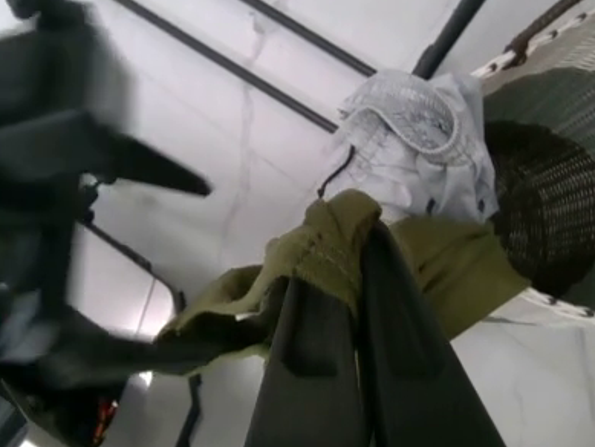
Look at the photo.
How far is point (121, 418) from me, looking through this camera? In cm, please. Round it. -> 59 centimeters or so.
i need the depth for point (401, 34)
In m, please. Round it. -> Estimated at 1.03 meters.
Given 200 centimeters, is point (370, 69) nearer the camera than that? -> Yes
